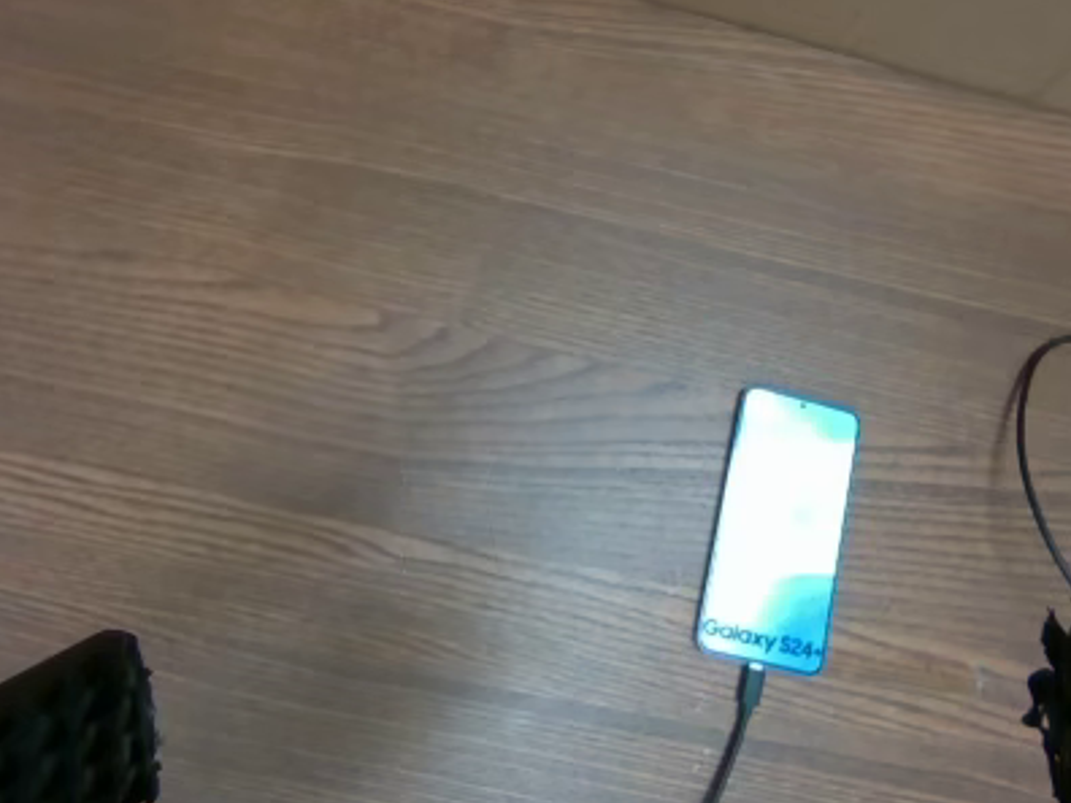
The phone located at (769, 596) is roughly 7 centimeters across.
